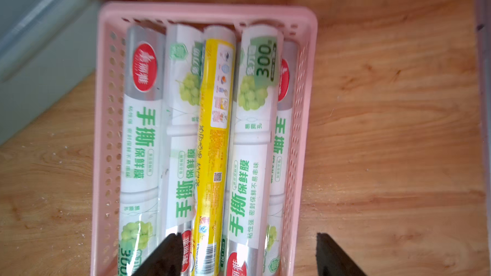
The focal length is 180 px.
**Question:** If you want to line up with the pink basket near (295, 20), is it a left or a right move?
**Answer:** right

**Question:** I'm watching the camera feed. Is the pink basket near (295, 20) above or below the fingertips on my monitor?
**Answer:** above

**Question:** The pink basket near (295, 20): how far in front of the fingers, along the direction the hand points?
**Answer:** 0.173 metres

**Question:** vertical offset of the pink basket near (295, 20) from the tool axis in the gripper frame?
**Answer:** up by 0.108 metres

